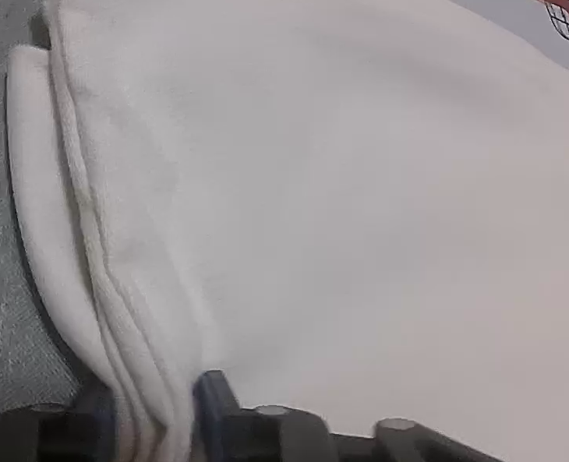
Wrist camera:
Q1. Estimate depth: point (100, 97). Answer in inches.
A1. about 6.1 in

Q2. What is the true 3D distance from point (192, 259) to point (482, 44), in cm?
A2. about 15.6 cm

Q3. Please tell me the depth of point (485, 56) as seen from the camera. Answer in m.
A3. about 0.224 m

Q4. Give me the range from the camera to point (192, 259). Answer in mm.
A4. about 153 mm

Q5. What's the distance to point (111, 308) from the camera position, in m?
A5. about 0.137 m

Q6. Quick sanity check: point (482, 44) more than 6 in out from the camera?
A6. yes

